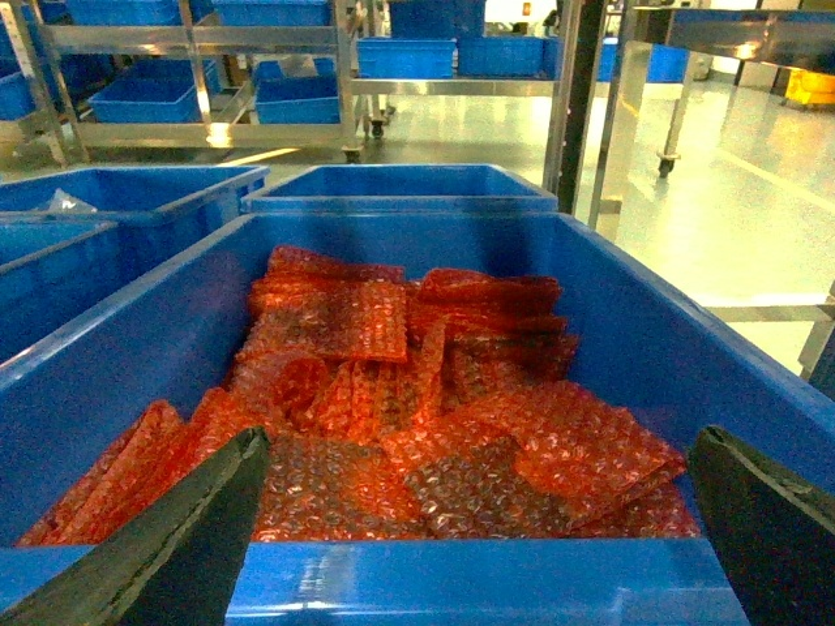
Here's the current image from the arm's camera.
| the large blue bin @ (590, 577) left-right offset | right by 3.1 centimetres |
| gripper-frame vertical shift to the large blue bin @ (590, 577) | down by 4.7 centimetres |
